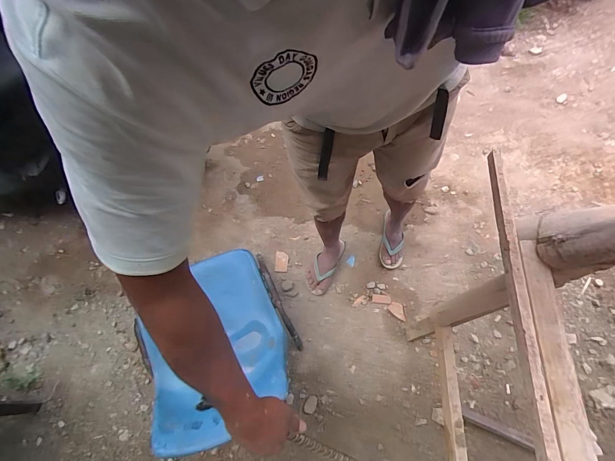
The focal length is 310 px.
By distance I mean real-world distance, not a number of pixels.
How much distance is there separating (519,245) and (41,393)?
5.163 ft

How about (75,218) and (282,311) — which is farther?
(75,218)

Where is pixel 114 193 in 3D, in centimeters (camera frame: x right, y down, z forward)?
(-16.1, -3.0, 25.6)

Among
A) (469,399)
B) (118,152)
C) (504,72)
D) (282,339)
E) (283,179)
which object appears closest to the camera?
(118,152)

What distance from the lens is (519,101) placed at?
5.352 ft

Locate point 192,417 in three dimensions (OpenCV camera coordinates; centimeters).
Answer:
(-29.8, 48.7, 79.8)

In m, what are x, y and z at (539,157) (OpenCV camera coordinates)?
(1.127, -0.356, 1.477)

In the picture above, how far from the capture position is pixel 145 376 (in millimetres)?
1136

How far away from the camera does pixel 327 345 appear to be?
1.184 metres

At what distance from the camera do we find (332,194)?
842 millimetres

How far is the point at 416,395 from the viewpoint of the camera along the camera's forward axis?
1.089m

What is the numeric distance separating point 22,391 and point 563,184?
7.783 ft

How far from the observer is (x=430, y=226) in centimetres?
136.5

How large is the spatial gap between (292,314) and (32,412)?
3.175 ft

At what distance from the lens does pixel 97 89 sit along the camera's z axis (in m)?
0.191

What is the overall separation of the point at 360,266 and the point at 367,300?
0.472ft

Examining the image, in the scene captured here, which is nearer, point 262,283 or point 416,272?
point 262,283

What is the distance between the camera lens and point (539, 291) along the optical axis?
0.469 metres

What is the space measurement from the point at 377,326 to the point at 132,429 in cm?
94.8

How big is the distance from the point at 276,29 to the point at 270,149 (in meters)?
1.419

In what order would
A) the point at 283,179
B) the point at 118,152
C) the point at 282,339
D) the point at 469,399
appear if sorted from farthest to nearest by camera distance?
the point at 283,179 → the point at 469,399 → the point at 282,339 → the point at 118,152

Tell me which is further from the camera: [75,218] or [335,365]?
[75,218]

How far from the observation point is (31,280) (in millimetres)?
1337
